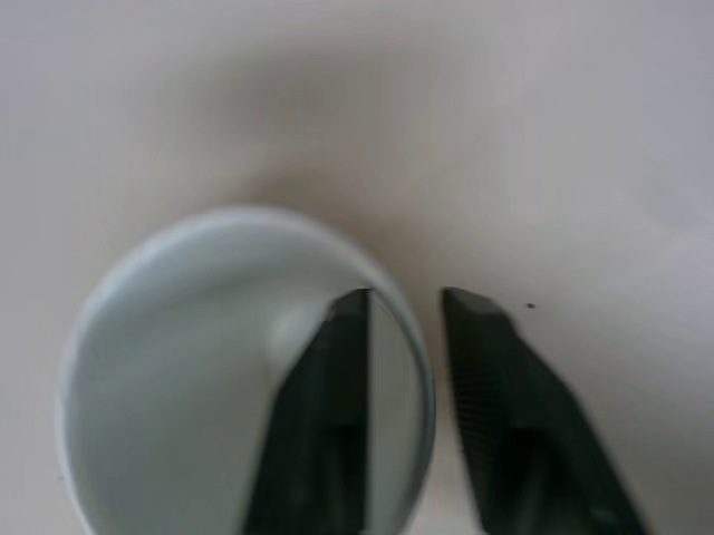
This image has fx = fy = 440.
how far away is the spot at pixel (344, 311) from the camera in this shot about 3.3 in
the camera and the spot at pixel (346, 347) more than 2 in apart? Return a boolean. true
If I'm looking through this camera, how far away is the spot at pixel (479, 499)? about 3.0 in
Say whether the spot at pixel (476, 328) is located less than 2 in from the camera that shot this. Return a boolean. false
